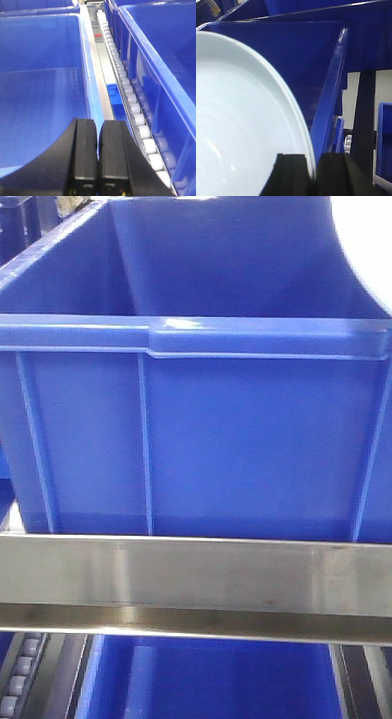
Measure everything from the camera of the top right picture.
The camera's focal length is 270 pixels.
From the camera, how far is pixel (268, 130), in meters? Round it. 0.16 meters
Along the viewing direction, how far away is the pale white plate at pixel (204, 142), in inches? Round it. 7 inches
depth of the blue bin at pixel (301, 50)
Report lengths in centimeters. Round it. 64 centimeters
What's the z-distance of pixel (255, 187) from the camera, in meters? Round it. 0.16 meters
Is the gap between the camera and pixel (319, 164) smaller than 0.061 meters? No
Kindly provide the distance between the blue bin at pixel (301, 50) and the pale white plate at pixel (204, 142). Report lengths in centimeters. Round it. 49 centimeters
